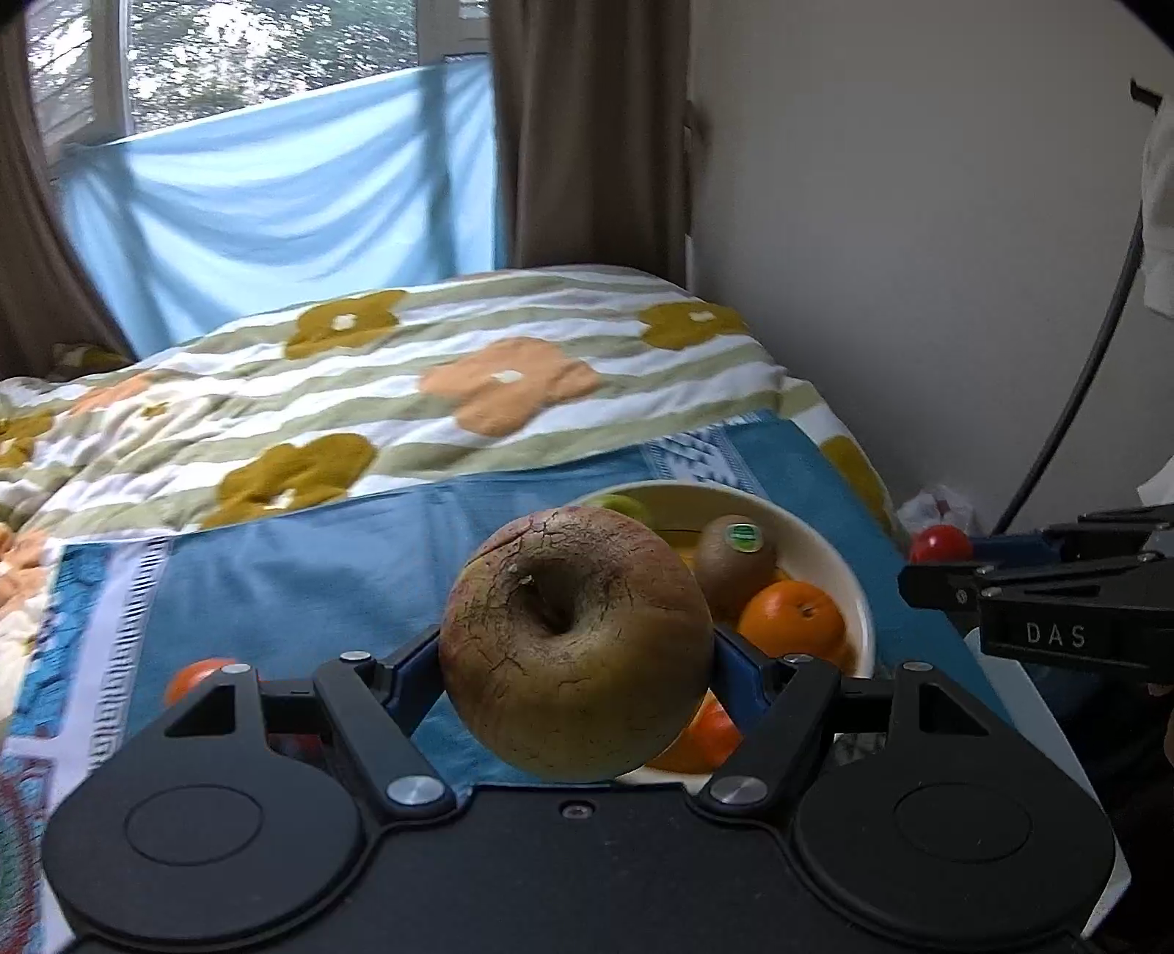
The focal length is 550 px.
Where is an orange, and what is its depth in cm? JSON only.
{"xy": [792, 614], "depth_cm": 25.4}
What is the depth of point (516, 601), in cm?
12.0
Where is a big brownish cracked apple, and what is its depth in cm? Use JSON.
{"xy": [577, 630], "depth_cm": 11.6}
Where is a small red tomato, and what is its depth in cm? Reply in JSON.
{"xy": [939, 544], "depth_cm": 18.6}
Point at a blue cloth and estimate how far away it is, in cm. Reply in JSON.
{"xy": [368, 183], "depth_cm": 124.8}
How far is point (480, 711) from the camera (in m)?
0.114
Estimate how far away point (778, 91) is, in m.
0.851
